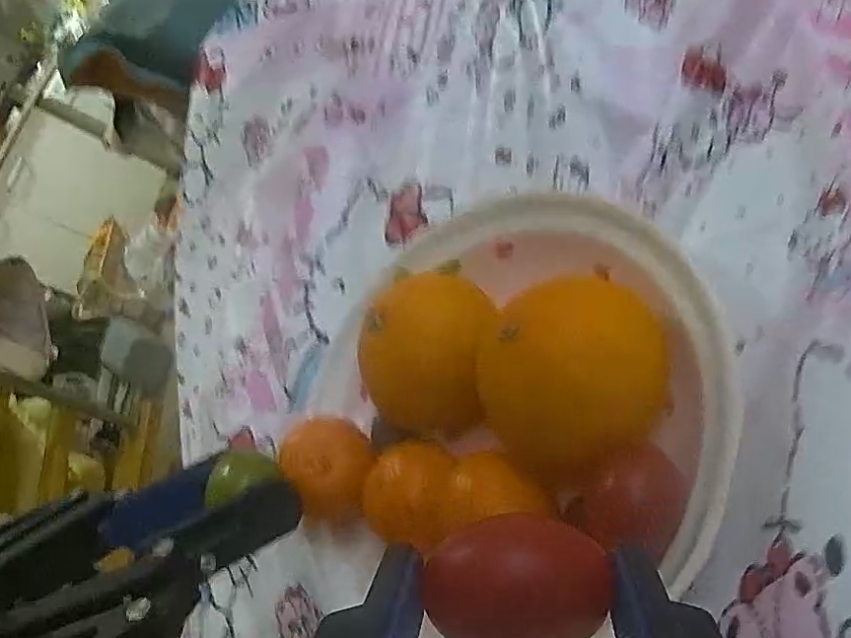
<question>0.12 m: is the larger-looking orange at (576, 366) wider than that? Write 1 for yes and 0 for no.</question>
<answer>0</answer>
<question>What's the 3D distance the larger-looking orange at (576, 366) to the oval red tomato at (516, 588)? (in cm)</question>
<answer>7.3 cm</answer>
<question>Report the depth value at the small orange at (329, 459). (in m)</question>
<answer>0.239 m</answer>
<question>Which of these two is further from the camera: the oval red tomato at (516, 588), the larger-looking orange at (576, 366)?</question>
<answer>the larger-looking orange</answer>
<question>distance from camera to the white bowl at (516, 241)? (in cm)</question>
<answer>24.2 cm</answer>
